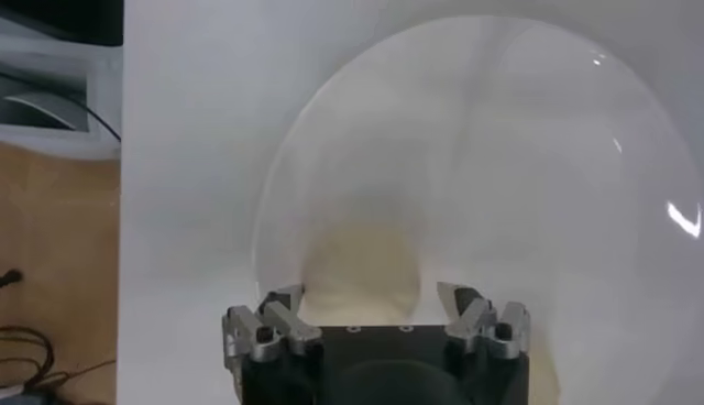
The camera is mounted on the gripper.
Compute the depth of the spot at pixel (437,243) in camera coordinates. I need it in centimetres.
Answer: 25.5 cm
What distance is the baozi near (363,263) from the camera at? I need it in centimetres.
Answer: 24.6 cm
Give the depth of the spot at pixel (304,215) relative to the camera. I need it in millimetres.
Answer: 238 mm
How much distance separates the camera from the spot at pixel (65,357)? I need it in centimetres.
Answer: 99.5 cm
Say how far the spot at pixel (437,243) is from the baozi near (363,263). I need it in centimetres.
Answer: 5.4 cm
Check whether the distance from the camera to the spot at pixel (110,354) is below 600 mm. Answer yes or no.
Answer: no
